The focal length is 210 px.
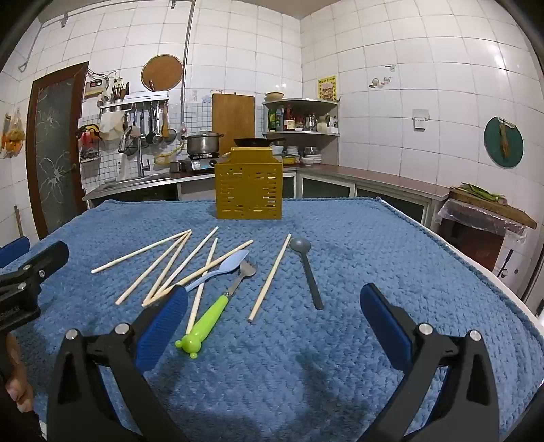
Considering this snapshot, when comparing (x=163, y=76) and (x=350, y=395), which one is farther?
(x=163, y=76)

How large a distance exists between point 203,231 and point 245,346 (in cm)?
28.4

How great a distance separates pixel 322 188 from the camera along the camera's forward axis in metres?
1.452

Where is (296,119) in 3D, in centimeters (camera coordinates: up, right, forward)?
(102.6, 23.7, 187.9)

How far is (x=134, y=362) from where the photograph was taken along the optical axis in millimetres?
48

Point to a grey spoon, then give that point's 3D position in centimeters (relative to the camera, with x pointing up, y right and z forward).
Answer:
(308,269), at (-6.3, 5.0, 28.5)

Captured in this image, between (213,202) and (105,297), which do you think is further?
(213,202)

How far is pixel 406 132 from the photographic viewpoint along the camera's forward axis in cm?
128.0

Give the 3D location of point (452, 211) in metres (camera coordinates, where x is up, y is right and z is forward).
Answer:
(0.063, 0.926, 0.781)

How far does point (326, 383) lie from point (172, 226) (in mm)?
420

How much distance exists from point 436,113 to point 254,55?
1.763m

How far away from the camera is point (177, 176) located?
3.924 ft

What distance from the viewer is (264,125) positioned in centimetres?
195.3

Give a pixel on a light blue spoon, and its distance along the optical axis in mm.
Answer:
(224, 267), 282 mm

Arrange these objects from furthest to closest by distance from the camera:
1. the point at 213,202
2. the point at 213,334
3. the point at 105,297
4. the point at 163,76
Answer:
the point at 163,76 > the point at 213,202 > the point at 105,297 > the point at 213,334

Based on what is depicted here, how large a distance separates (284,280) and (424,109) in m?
1.669

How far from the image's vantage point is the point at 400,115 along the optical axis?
1.272 metres

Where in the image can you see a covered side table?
[486,214]

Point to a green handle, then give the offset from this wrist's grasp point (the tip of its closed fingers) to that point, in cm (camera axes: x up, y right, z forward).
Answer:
[211, 316], offset (-5.6, -6.2, 5.8)

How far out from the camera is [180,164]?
1487 mm

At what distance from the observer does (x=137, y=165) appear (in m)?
1.385
